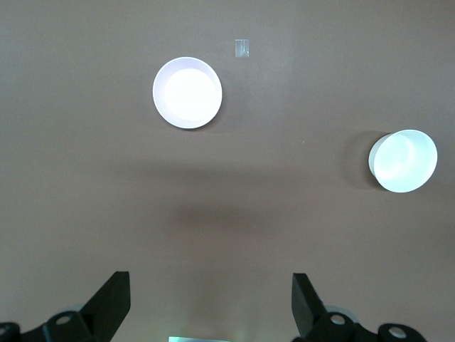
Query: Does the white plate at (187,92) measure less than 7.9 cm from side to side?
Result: Nope
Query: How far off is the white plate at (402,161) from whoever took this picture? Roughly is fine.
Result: 55 cm
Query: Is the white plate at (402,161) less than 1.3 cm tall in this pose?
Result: Nope
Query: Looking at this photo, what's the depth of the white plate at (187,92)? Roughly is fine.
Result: 51 cm
